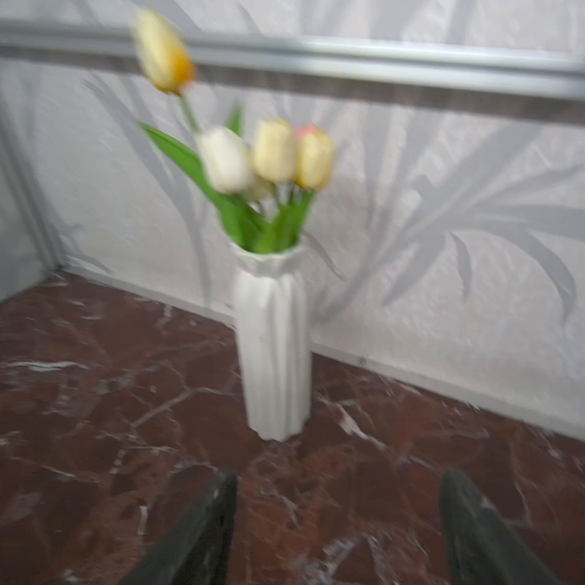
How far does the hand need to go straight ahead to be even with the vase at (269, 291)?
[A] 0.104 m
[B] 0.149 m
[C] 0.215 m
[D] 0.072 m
C
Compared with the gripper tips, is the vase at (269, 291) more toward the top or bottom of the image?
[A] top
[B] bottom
A
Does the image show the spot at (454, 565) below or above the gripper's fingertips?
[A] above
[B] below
B
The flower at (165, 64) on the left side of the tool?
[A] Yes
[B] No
A
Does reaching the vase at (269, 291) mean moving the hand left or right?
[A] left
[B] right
A
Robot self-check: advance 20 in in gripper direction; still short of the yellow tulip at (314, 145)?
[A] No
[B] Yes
A
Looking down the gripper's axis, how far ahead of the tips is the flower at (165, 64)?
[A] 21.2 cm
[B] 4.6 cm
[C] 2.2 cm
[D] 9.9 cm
A
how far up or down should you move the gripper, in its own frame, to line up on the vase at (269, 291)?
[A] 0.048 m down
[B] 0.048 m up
A
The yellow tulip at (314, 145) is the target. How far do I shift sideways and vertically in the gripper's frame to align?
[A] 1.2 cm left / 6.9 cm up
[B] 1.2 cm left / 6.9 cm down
A
